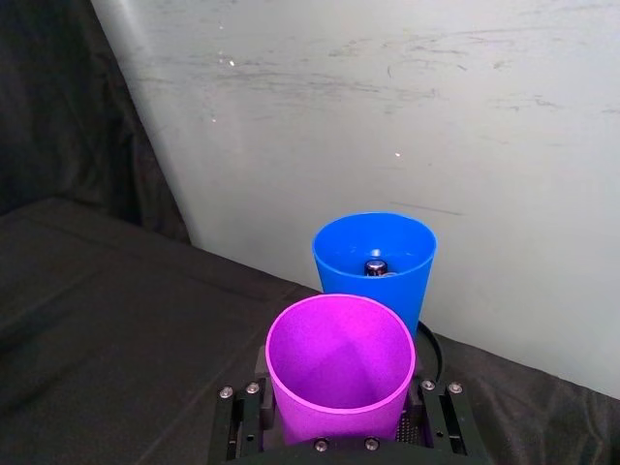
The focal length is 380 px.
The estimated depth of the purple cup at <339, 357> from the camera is 145 mm.
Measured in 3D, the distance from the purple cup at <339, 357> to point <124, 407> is 280 mm.
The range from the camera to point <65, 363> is 384 mm.
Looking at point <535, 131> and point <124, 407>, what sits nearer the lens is point <124, 407>.
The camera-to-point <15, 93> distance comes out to 671 mm.
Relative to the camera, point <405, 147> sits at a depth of 605 mm.
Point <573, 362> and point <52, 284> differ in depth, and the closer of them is point <52, 284>.
